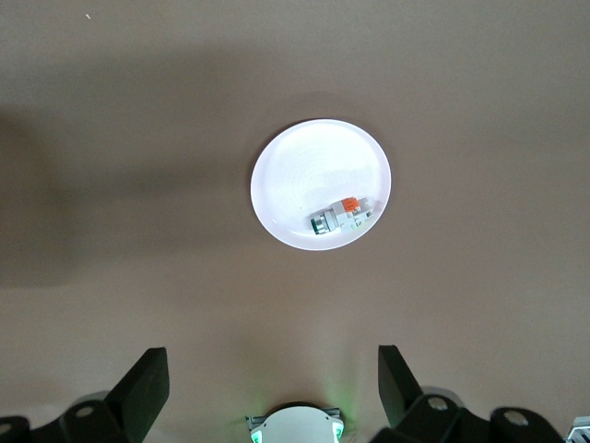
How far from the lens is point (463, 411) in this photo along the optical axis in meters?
0.102

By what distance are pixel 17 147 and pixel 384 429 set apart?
0.513 meters

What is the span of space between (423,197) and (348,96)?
0.181m

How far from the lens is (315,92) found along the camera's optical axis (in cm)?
42.5

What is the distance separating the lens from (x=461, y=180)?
0.495 m

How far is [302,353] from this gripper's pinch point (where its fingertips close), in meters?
0.499

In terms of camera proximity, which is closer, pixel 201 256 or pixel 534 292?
pixel 201 256

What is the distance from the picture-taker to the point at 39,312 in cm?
54.3

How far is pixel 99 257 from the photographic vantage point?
0.506 metres

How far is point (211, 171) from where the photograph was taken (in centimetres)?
46.0

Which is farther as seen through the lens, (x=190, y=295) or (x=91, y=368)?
(x=91, y=368)

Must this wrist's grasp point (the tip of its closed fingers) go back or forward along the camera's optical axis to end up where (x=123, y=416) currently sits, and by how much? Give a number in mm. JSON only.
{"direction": "back", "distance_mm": 51}

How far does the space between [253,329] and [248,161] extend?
29.0 centimetres

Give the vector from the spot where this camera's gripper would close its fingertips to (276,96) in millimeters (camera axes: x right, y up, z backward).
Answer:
(-14, 210, -259)

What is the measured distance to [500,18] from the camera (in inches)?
15.81

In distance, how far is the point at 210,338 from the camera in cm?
59.5

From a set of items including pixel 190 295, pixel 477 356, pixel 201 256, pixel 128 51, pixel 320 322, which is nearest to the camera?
pixel 128 51

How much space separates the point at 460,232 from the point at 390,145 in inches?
7.25

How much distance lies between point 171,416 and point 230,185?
499 mm

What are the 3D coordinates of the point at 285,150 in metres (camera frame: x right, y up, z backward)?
(-0.015, 0.091, -0.450)

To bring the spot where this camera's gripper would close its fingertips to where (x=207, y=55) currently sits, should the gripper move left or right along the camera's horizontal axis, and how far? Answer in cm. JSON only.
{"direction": "left", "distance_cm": 8.9}

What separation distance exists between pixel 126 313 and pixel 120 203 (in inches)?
7.56

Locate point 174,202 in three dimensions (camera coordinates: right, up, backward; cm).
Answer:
(-16.3, 2.7, -47.5)

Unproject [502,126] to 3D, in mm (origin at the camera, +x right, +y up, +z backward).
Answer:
(269, 125, -462)

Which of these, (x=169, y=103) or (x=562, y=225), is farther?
(x=562, y=225)

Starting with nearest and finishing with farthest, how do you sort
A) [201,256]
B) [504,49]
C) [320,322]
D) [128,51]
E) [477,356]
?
1. [128,51]
2. [504,49]
3. [201,256]
4. [320,322]
5. [477,356]

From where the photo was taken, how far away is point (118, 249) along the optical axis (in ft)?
1.651
